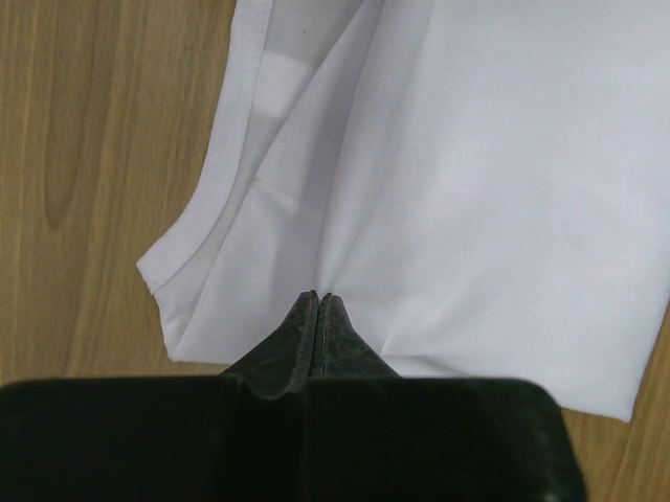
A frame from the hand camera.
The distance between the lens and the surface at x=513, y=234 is 18.8 cm.
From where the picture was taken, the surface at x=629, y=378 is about 21.5 cm away.
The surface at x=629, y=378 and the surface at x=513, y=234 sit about 10.8 cm from each other.
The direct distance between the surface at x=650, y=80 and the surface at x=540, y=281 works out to 10.0 cm.
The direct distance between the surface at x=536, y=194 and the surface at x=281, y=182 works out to 11.5 cm.
